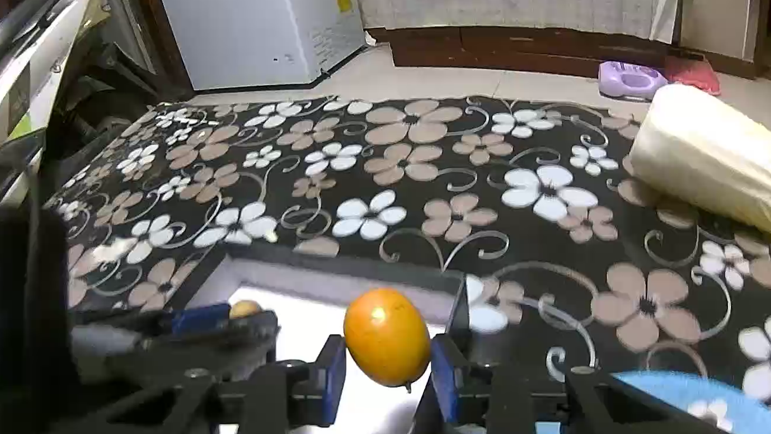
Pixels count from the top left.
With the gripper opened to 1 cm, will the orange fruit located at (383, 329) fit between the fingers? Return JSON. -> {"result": false}
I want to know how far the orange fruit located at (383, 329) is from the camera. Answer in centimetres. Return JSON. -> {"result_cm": 13.6}
